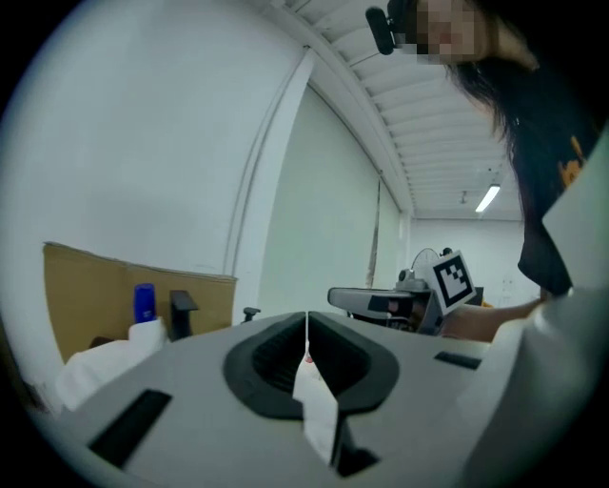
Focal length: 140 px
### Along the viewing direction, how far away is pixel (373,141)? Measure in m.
1.463 m

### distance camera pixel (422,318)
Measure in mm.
133 mm

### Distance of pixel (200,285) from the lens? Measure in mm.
333 mm

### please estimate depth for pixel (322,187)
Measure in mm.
1010 mm

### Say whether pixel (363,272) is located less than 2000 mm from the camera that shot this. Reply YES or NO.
YES

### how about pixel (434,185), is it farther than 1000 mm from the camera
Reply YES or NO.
YES

